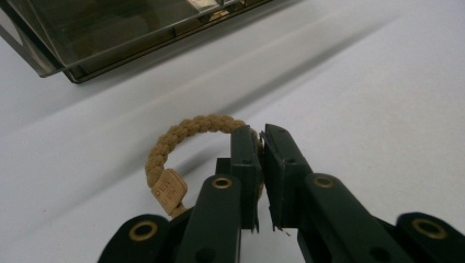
Query: Do you see a small stamped tag anywhere?
Result: yes
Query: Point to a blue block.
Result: no blue block in this image
